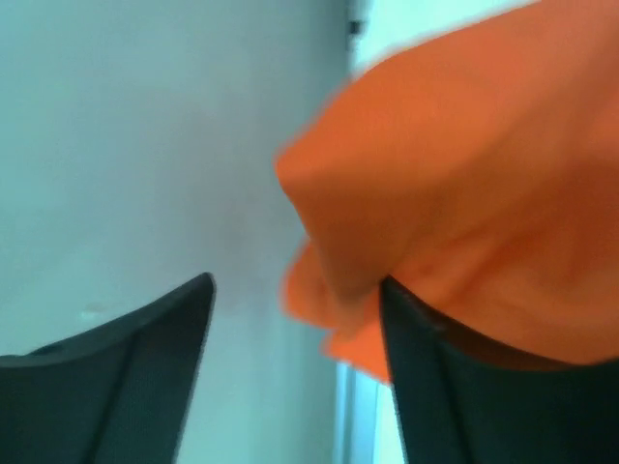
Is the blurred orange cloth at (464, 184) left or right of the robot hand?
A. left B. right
B
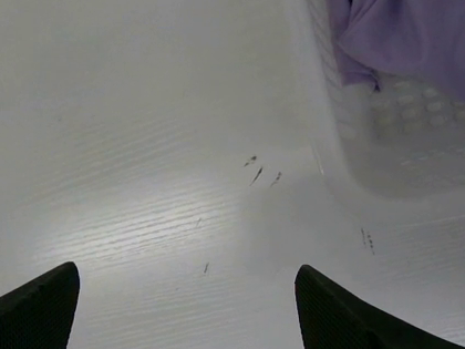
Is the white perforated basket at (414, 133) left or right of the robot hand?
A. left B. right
B
